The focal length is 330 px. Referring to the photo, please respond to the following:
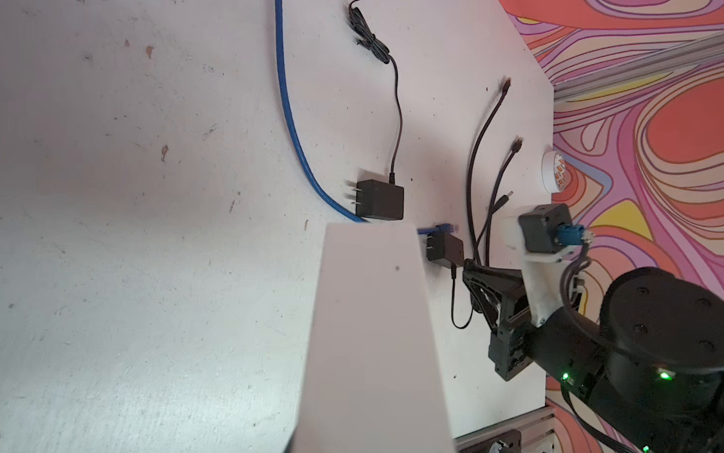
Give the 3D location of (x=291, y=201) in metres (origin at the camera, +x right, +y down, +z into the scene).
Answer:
(-0.063, -0.021, 0.294)

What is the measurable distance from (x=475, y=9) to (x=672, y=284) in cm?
51.2

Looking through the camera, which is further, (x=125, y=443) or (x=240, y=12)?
(x=240, y=12)

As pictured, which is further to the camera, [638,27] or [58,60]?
[638,27]

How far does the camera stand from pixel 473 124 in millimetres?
525

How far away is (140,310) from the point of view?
217 millimetres

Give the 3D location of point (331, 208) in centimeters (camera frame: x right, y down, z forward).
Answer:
(-2.9, -1.7, 32.5)

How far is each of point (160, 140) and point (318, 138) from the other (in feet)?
0.436

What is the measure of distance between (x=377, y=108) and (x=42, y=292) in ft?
1.026

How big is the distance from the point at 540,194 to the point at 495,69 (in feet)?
0.924

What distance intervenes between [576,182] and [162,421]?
0.903 m

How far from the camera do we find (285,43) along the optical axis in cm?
29.3

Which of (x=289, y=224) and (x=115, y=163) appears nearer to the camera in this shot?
(x=115, y=163)

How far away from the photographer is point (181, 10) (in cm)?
23.5

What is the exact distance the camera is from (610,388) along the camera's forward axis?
9.48 inches

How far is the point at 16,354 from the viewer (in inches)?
7.07

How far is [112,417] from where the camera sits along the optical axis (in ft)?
0.679

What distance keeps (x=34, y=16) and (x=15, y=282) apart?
138 mm

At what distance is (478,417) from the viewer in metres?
0.506

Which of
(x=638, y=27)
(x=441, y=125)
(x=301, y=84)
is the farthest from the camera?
(x=638, y=27)

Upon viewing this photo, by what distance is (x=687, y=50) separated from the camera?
0.679 metres

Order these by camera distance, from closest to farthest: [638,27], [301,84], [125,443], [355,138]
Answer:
[125,443] → [301,84] → [355,138] → [638,27]

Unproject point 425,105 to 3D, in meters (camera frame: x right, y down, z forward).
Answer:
(0.087, -0.152, 0.437)
